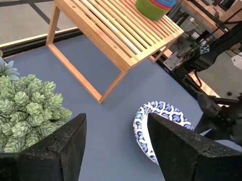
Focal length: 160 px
1. Lateral offset, tool tip to the patterned pot at column 20, row 110?
For the patterned pot at column 20, row 110: 140 mm left.
2. how far forward must the claw go to be level with the patterned pot at column 20, row 110
That'd be 133 mm.
